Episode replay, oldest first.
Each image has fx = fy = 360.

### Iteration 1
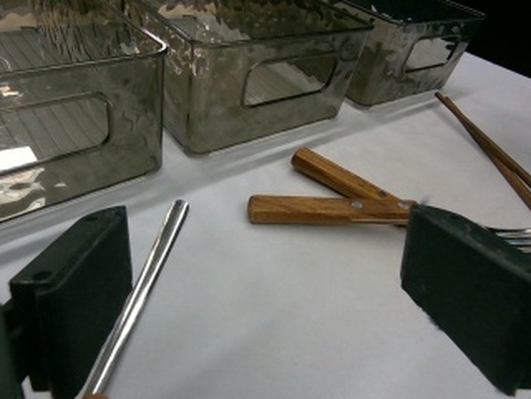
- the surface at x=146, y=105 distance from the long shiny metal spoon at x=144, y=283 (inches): 3.6
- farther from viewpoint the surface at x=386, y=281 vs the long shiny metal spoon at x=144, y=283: surface at x=386, y=281
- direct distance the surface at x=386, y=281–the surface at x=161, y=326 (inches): 4.6
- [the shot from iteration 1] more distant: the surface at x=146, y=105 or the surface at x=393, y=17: surface at x=393, y=17
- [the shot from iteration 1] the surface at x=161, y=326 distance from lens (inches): 5.9

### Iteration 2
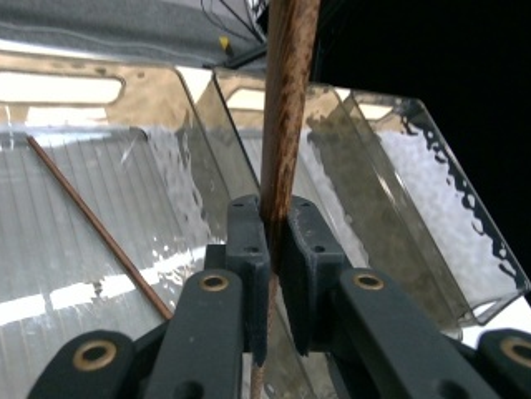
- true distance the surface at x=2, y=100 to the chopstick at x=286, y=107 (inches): 9.1
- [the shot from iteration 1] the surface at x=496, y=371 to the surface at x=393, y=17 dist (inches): 18.0

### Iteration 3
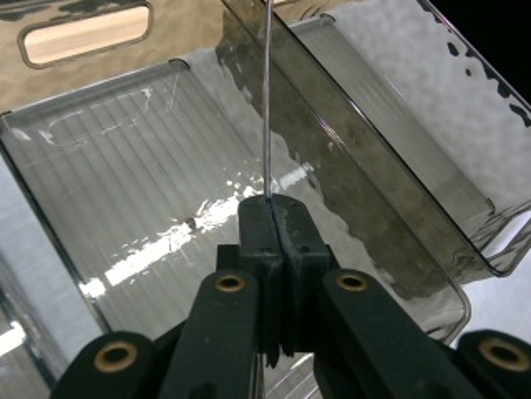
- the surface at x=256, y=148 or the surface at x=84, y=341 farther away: surface at x=256, y=148
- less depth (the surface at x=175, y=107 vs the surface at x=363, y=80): surface at x=175, y=107
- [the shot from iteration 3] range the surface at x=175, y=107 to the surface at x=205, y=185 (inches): 2.7

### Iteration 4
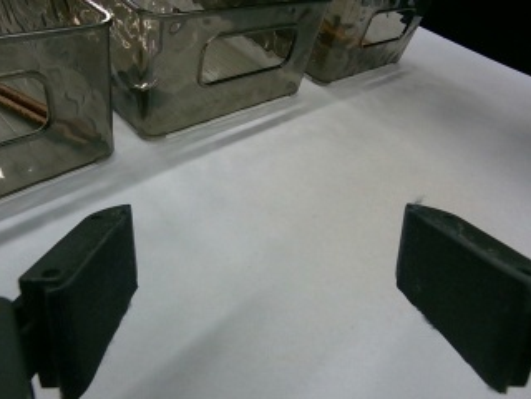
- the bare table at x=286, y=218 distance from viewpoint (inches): 8.0
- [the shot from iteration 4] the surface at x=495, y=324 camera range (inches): 2.8
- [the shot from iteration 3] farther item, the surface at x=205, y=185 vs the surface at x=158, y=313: surface at x=205, y=185
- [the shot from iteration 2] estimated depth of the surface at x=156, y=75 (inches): 10.1
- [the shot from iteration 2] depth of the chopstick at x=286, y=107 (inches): 3.1
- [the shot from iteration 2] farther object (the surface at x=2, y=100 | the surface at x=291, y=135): surface at x=2, y=100
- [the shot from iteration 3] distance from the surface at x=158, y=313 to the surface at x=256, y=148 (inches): 5.5
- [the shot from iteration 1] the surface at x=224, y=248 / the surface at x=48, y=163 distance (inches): 3.8
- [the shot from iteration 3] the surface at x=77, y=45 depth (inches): 8.6
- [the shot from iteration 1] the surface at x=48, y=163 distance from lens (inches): 6.5
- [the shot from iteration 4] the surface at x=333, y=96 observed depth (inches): 12.7
